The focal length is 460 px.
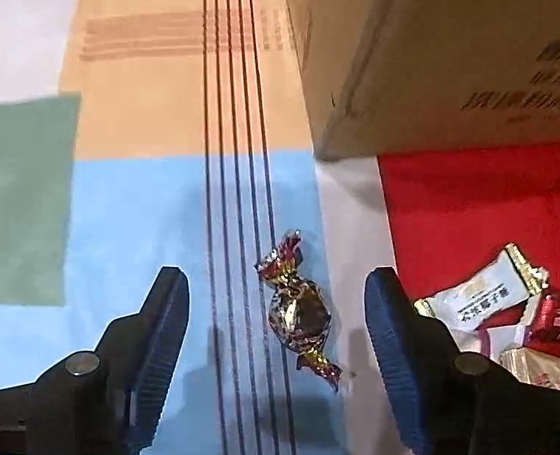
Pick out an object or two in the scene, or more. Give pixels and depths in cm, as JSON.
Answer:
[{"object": "twist-wrapped candy", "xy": [301, 311], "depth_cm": 17.0}]

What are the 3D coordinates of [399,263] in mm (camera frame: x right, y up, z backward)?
(52, -17, -194)

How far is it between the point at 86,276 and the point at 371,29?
0.484ft

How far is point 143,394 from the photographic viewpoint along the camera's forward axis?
0.082 metres

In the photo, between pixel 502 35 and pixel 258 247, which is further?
pixel 258 247

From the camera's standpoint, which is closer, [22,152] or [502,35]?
[502,35]

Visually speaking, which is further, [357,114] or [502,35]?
[357,114]

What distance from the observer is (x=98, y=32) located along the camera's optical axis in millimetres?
219

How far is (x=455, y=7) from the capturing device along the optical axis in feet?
0.346

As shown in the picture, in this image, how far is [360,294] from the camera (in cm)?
18.9

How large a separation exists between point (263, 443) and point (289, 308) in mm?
57

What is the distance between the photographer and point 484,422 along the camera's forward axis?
0.219 feet

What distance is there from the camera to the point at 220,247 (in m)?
0.191

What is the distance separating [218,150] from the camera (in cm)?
20.4

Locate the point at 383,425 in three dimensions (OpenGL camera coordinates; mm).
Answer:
(42, -83, -173)

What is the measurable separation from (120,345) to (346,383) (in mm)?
114

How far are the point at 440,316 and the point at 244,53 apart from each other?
0.521 feet

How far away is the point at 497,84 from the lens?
148 millimetres
